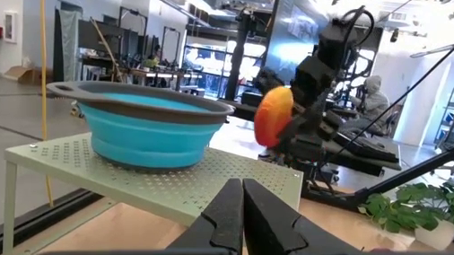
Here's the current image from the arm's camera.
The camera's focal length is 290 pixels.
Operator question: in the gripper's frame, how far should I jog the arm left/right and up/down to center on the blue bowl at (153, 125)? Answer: 7.0 cm left, then 3.1 cm down
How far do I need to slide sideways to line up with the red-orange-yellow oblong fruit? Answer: 9.2 cm right
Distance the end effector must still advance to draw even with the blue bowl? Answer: 17.8 cm
